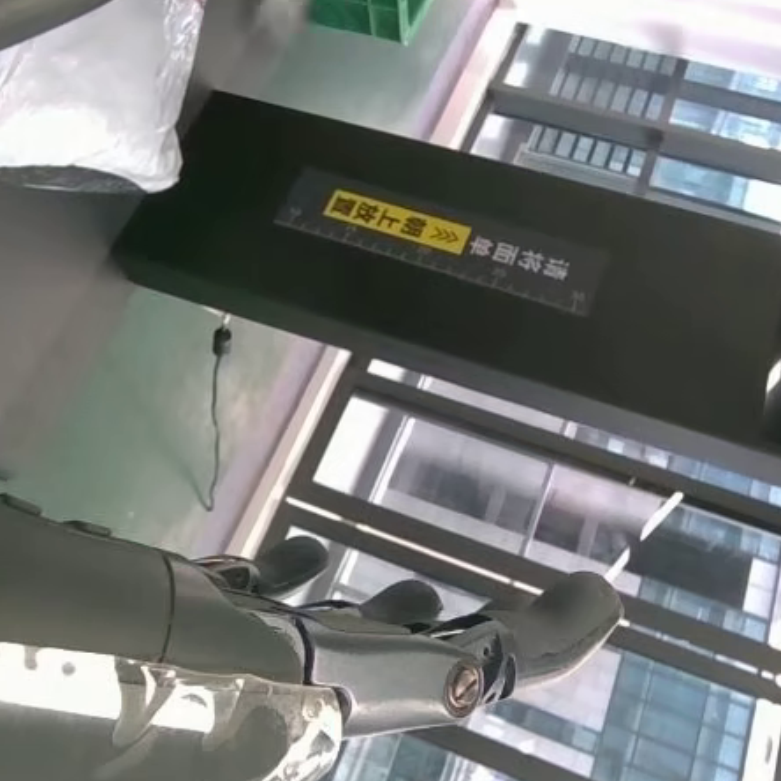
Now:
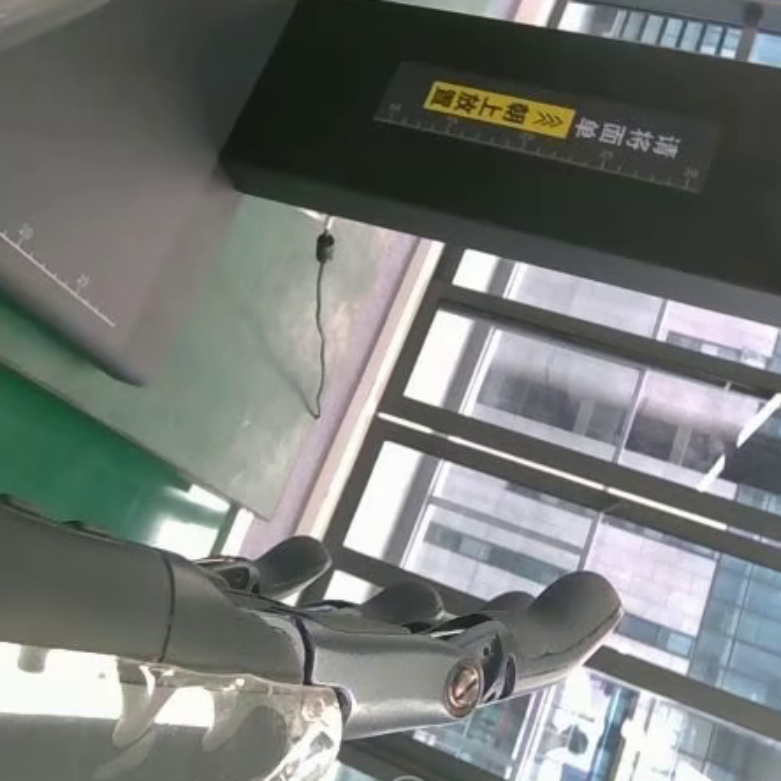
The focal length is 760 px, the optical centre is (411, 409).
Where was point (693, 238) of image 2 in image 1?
[579, 359]
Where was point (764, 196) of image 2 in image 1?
[645, 323]
